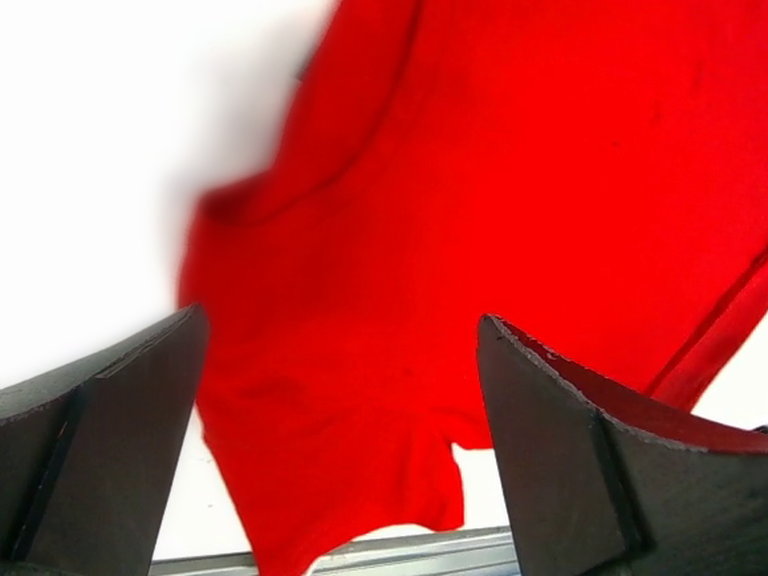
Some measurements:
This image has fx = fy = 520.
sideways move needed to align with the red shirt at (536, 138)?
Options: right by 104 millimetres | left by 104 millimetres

right by 104 millimetres

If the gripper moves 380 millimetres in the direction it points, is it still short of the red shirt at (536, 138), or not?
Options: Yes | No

No

